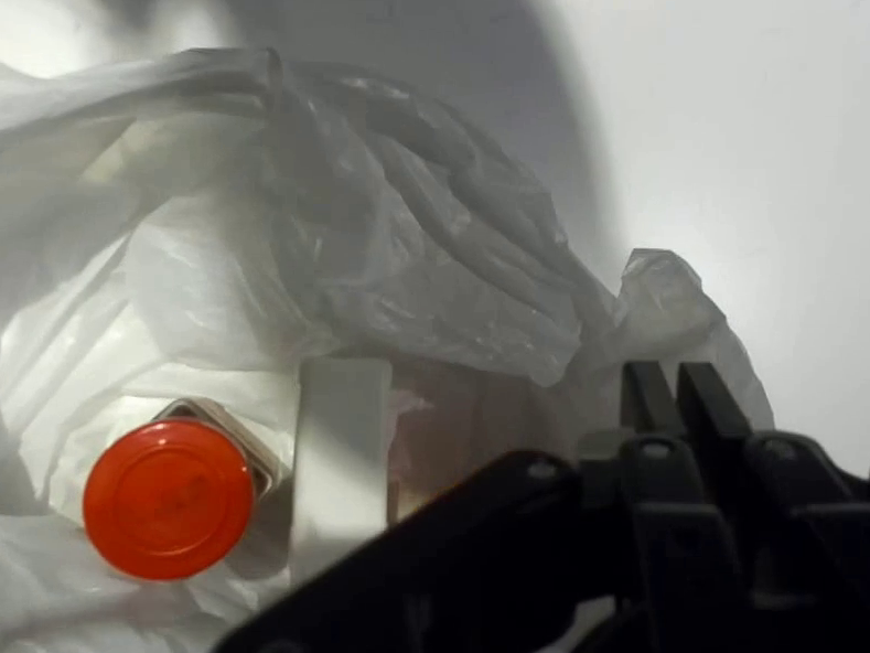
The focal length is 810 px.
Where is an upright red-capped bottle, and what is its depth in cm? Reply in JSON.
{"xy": [169, 501], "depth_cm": 22.2}
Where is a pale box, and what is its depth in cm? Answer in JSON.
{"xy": [340, 445], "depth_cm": 29.2}
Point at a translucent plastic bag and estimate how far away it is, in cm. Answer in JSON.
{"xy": [437, 246], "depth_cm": 30.7}
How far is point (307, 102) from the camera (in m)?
0.269
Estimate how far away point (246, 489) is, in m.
0.230
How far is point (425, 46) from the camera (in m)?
0.367
